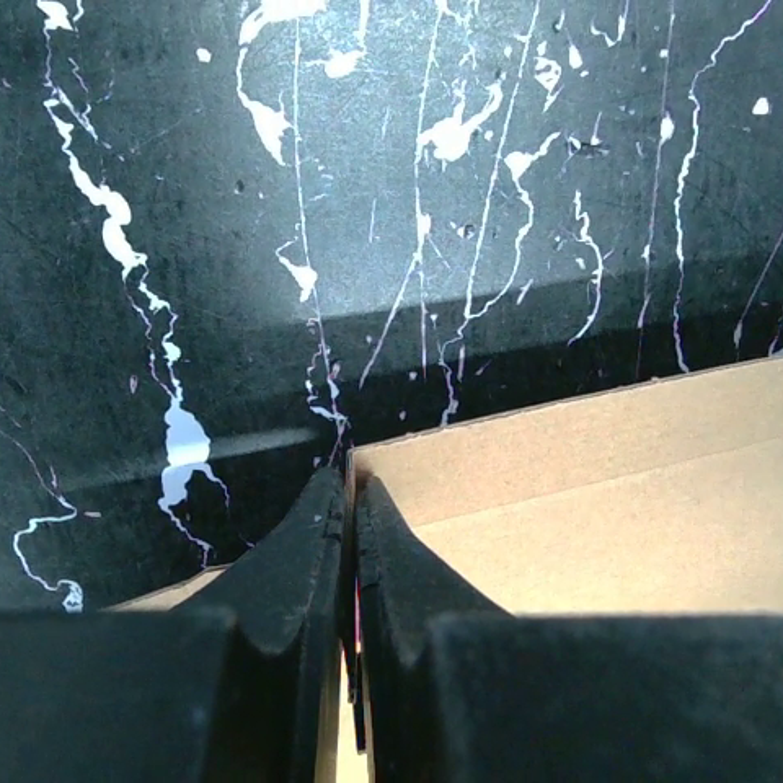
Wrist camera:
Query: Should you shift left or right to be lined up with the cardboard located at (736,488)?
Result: Right
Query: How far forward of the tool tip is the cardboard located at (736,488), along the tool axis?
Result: 0.9 in
